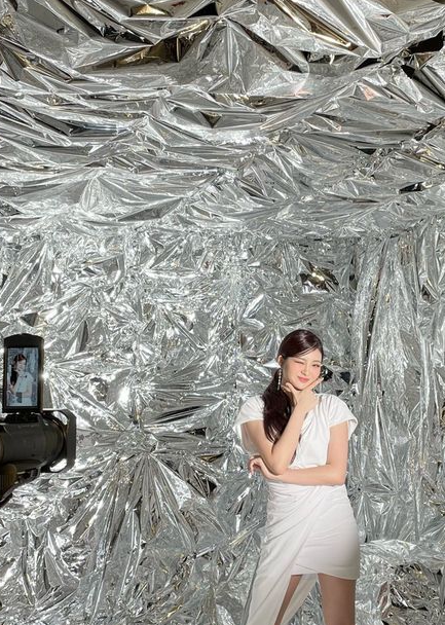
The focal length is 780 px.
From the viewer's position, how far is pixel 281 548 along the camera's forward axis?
233 centimetres

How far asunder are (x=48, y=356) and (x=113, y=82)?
5.15ft

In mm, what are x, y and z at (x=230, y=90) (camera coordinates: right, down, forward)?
(20, -498, 1779)

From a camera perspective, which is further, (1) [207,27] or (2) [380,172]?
(2) [380,172]

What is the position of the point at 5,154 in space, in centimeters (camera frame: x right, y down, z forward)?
(-59, -43, 222)

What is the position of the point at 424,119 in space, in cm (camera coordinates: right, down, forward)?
(52, -50, 200)

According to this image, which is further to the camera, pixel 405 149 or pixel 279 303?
pixel 279 303

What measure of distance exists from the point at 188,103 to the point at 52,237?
1416mm

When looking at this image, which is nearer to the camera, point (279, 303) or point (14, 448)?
point (14, 448)

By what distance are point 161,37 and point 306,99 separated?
15.9 inches

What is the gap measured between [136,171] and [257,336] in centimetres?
110

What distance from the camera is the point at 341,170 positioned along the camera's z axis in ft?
7.68

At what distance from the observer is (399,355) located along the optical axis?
2.91m

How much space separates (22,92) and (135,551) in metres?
1.86

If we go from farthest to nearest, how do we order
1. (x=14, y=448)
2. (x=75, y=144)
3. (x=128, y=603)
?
(x=128, y=603) → (x=75, y=144) → (x=14, y=448)

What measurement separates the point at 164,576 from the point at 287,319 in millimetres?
1129

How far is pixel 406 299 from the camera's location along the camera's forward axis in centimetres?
288

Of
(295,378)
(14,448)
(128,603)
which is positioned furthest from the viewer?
(128,603)

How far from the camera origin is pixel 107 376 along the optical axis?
3106mm

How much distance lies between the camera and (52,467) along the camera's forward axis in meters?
1.71

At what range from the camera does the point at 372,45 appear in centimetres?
160

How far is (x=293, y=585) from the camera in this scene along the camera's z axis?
92.0 inches

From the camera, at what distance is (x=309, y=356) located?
2.52m
